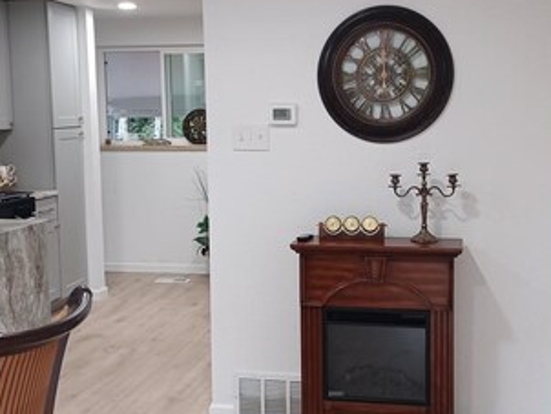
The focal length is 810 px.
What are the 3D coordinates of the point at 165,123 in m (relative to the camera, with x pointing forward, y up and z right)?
(7.31, 0.75, -0.98)

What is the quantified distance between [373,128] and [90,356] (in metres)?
2.44

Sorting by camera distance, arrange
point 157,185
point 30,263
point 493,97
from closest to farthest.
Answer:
point 493,97, point 30,263, point 157,185

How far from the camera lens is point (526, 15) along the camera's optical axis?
3.37 metres

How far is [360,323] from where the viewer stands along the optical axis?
3465 millimetres

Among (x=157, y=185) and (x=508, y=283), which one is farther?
(x=157, y=185)

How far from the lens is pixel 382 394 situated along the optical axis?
3.49m

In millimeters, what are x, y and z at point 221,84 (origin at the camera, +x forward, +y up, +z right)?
(3719, 560, -244)

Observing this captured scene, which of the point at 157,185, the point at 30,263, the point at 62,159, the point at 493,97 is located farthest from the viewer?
the point at 157,185

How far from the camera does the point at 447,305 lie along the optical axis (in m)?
3.33

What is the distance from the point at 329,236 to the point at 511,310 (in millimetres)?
868

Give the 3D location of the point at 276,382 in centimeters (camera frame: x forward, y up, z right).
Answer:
(382, -82, 1)

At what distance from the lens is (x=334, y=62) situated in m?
3.57

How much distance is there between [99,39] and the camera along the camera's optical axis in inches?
284

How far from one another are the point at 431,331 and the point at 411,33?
1.27 metres

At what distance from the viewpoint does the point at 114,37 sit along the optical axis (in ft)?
23.7

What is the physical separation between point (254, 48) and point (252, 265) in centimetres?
100

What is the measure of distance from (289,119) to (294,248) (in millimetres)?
624

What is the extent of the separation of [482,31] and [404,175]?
701 mm

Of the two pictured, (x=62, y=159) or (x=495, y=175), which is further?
(x=62, y=159)

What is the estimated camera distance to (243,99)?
3703mm

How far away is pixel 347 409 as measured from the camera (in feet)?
11.5

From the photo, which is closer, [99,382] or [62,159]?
[99,382]
